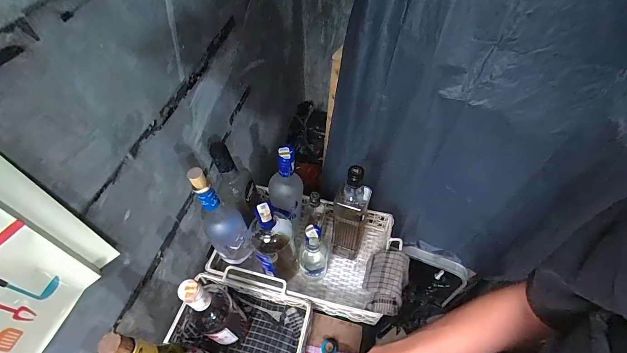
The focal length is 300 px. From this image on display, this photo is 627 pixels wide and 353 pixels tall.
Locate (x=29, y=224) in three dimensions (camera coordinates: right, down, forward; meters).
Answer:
(-0.280, 0.047, 0.299)

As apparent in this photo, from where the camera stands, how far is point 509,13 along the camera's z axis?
466 millimetres

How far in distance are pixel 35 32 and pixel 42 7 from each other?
0.02m

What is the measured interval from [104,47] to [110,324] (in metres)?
0.38

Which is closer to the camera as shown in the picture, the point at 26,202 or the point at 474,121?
the point at 26,202

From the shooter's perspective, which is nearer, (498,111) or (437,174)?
(498,111)

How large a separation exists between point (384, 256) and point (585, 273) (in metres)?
0.42

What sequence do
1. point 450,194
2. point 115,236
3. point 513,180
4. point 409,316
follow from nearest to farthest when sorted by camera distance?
point 115,236 < point 513,180 < point 450,194 < point 409,316

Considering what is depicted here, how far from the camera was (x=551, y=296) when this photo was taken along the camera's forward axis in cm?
30.3

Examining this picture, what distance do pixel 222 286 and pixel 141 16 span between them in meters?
0.52

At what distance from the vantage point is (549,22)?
0.45 metres

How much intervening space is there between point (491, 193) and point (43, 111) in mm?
782

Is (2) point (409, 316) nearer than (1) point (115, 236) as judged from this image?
No

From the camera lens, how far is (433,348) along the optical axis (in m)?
0.42

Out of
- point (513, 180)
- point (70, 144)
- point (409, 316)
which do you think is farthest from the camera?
point (409, 316)

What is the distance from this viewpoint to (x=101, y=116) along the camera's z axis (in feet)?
1.20

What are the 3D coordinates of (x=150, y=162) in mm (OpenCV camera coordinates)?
(-247, -21, 461)

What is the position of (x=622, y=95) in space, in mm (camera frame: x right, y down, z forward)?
(462, -121, 455)

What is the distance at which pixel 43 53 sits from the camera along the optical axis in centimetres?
28.9

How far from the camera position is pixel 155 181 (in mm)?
482

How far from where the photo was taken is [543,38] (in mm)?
469

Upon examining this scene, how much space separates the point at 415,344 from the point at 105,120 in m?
0.51

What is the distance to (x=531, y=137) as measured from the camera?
0.55 metres
